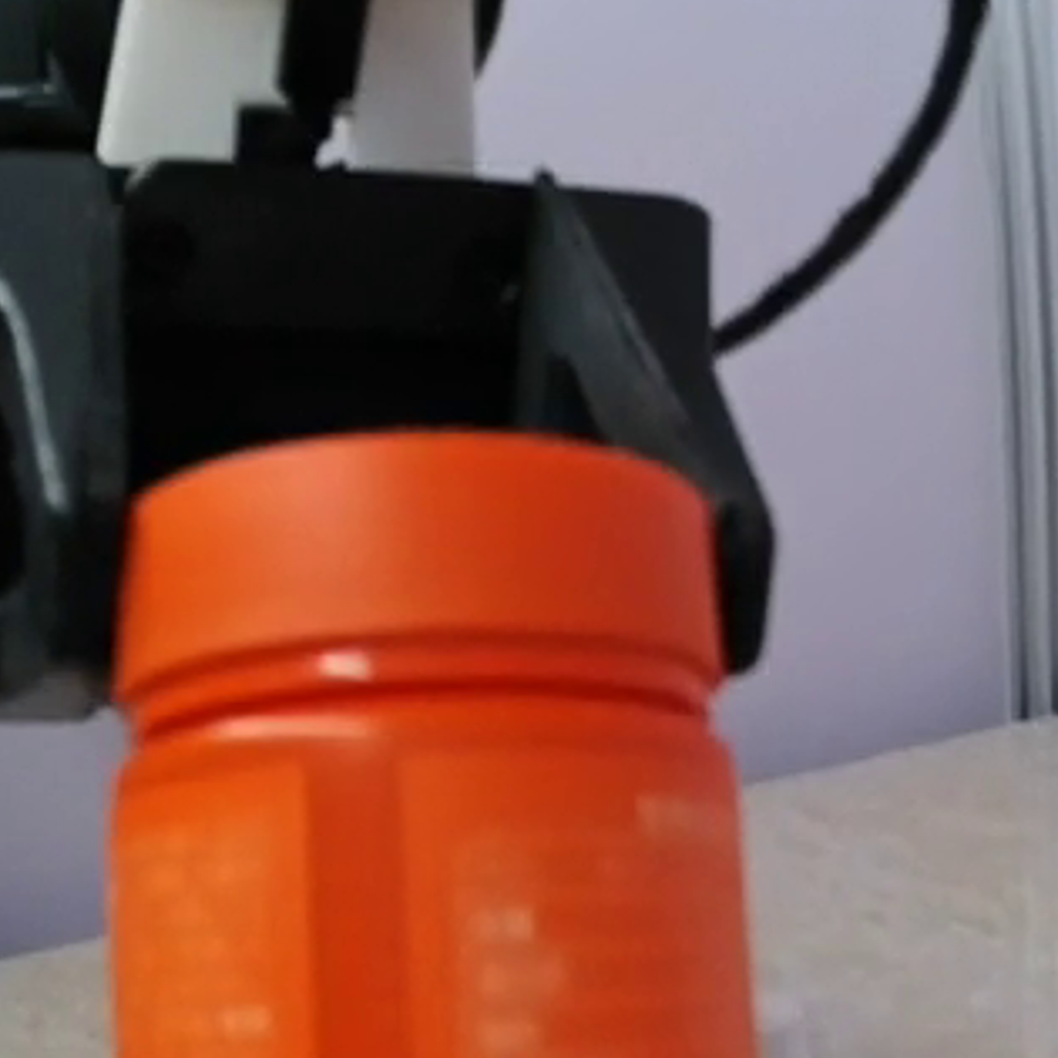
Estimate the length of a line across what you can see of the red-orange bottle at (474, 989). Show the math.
Actual size ≈ 4.7 cm
Endpoints: (118, 1008), (746, 975)
Size in pixels = √((746 - 118)² + (1008 - 975)²) = 629 px
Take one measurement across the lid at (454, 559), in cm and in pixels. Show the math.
Actual size ≈ 4.5 cm
Endpoints: (129, 569), (710, 552)
Size in pixels = √((710 - 129)² + (569 - 552)²) = 581 px
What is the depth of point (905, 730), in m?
1.05
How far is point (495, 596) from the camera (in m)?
0.12
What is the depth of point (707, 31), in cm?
88.5
